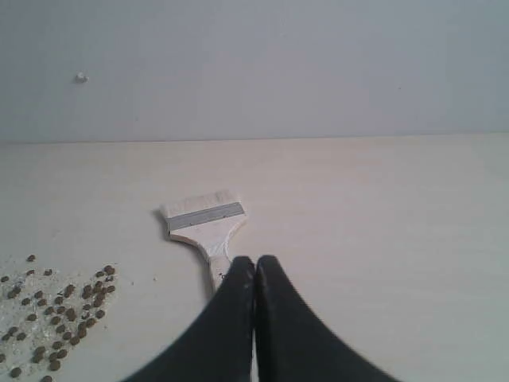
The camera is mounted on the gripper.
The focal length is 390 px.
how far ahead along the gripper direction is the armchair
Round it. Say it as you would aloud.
Not in frame
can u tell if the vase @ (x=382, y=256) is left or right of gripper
Can't see any vase
